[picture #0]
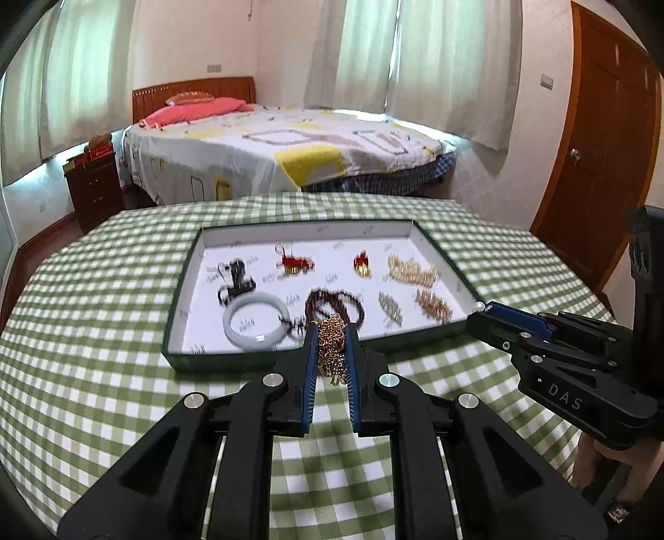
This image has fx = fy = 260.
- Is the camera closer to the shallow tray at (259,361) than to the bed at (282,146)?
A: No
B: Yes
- B
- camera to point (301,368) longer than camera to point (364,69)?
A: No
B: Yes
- A
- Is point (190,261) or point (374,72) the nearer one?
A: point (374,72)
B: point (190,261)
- B
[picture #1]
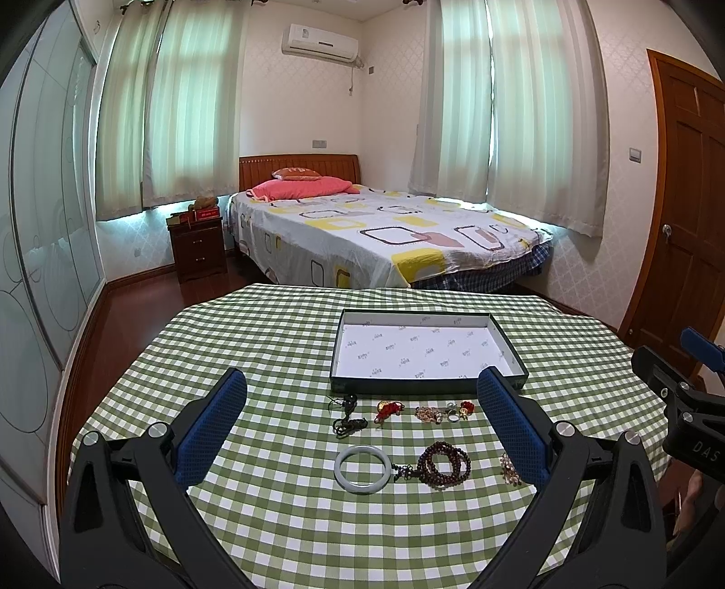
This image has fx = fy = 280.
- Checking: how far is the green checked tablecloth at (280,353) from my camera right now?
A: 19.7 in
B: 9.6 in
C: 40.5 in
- A
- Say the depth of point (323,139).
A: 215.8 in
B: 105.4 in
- B
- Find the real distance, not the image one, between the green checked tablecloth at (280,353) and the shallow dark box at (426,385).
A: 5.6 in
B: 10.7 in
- B
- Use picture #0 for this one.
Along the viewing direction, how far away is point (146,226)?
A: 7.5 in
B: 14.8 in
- B
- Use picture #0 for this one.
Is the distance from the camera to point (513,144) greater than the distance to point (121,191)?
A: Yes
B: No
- B
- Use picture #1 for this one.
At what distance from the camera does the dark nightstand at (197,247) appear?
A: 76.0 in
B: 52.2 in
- A
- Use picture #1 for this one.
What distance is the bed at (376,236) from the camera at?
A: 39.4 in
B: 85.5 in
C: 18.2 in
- A
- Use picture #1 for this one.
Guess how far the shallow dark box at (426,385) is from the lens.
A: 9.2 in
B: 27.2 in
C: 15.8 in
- C
